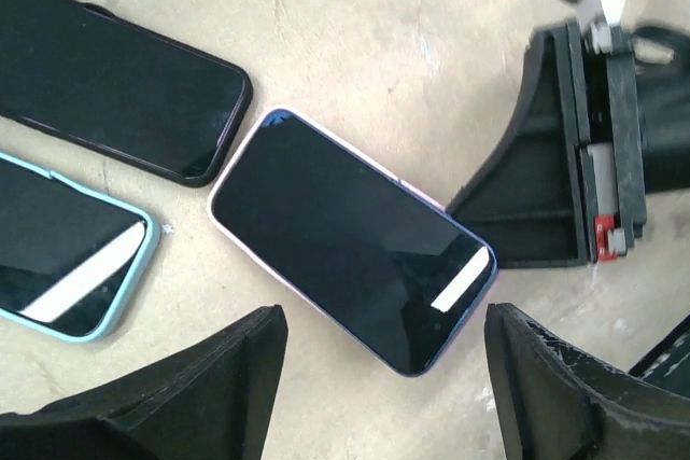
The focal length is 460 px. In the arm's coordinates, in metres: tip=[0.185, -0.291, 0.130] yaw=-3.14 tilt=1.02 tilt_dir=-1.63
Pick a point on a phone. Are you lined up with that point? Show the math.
Phone: at (54, 64)
Spot straight below the gripper: (378, 317)
Error right in the image ≈ -0.179 m
Error up in the image ≈ 0.135 m
Image right, in the arm's axes = (cos(yaw), sin(yaw)) = (cos(-3.14), sin(-3.14)) = (-1.000, -0.002)
Image up, in the arm's axes = (-sin(yaw), cos(yaw)) = (0.002, -1.000)
Move = error right × image right + error up × image up = -0.179 × (-1.000, -0.002) + 0.135 × (0.002, -1.000) = (0.179, -0.135) m
Goal = tip + move = (0.185, -0.291) + (0.179, -0.135) = (0.364, -0.426) m
Distance to move = √(0.179² + (-0.135)²) = 0.224 m
Lined up (within 0.02 m)? 0.224 ≥ 0.02, so no
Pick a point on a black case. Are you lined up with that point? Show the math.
Black case: at (194, 182)
Spot straight below the gripper: (378, 317)
Error right in the image ≈ -0.101 m
Error up in the image ≈ 0.073 m
Image right, in the arm's axes = (cos(yaw), sin(yaw)) = (cos(-3.14), sin(-3.14)) = (-1.000, -0.002)
Image up, in the arm's axes = (-sin(yaw), cos(yaw)) = (0.002, -1.000)
Move = error right × image right + error up × image up = -0.101 × (-1.000, -0.002) + 0.073 × (0.002, -1.000) = (0.101, -0.073) m
Goal = tip + move = (0.185, -0.291) + (0.101, -0.073) = (0.286, -0.364) m
Distance to move = √(0.101² + (-0.073)²) = 0.125 m
Lined up (within 0.02 m)? 0.125 ≥ 0.02, so no
